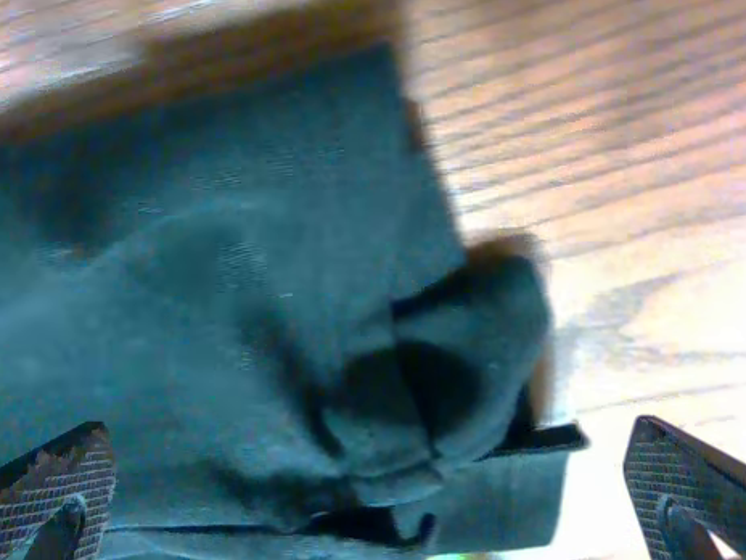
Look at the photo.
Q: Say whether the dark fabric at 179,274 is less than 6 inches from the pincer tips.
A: yes
